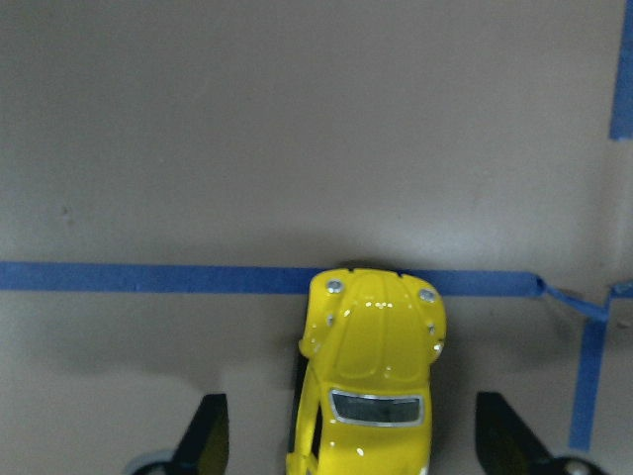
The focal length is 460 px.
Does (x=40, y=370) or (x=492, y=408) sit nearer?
(x=492, y=408)

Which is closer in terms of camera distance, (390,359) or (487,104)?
(390,359)

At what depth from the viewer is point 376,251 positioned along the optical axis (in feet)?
0.565

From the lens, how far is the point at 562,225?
0.586 ft

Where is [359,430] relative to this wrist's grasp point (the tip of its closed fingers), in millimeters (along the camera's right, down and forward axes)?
(0, 0, -23)

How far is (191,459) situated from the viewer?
111 mm

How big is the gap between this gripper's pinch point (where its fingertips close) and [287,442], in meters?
0.038

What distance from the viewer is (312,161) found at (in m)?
0.165

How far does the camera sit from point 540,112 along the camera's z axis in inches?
6.73

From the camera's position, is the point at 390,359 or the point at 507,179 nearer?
the point at 390,359

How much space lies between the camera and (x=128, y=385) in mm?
169

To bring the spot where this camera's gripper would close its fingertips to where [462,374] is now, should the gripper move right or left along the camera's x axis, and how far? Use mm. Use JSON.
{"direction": "right", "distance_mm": 45}

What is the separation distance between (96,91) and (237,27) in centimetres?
5.2

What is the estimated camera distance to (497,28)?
0.165 metres

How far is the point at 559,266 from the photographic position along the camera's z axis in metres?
0.181

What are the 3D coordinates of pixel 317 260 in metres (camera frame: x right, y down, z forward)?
(-0.001, 0.009, 0.170)

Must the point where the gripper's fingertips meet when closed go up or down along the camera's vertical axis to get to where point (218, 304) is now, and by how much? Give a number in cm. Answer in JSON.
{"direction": "up", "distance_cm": 3.4}

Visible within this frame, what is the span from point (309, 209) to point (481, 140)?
0.226 feet

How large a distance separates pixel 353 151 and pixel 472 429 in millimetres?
123

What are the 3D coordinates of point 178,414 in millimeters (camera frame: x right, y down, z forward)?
(-54, 67, 173)

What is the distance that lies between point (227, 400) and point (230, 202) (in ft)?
0.248

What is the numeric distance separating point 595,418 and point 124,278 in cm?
19.9

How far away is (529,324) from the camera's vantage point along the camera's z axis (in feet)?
0.601

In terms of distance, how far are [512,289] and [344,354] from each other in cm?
7.9

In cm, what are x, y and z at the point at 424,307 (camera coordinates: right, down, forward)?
(3.4, 2.3, 15.1)
